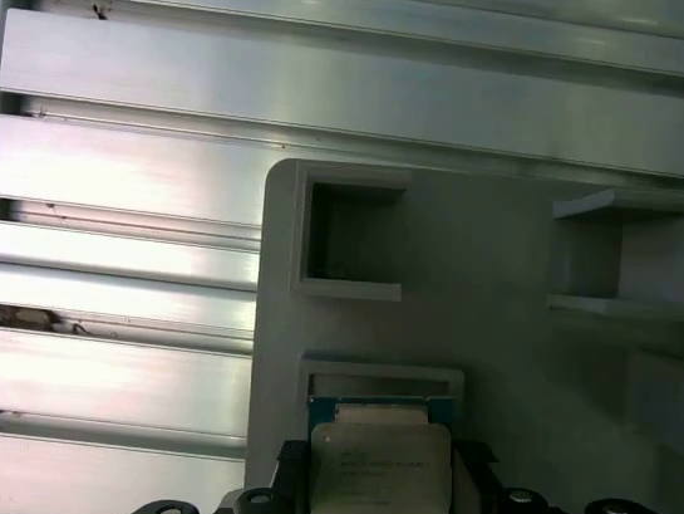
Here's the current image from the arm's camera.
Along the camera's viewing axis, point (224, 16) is 18.9 cm out.
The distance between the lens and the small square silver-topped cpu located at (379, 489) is 14.7 cm.
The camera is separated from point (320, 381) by 17.0 cm.
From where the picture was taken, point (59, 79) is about 18.7 cm away.
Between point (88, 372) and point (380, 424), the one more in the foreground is point (380, 424).
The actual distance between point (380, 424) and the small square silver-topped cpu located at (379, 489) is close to 1.9 cm.
